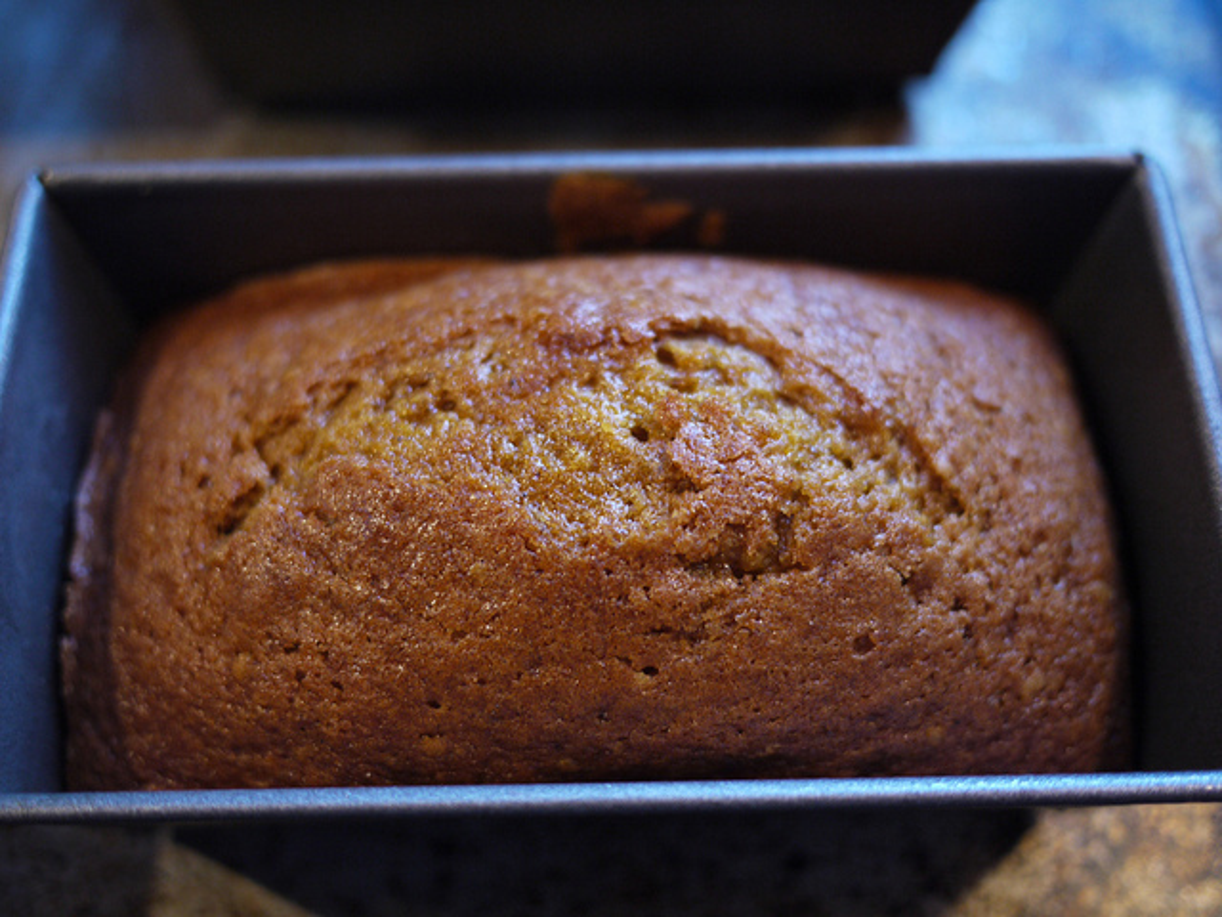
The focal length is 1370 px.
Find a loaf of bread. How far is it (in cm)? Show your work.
Pixel: (590, 537)
Edges: (79, 545), (1110, 530)
Apparent span = √((1110 − 79)² + (545 − 530)²) = 1031 px
Real span ≈ 20.5 cm
Distance = focal length × real span ÷ apparent span = 1370 × 20.5 ÷ 1031 = 27.2 cm
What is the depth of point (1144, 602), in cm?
29.0
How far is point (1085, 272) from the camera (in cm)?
31.2
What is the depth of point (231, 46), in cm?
35.9
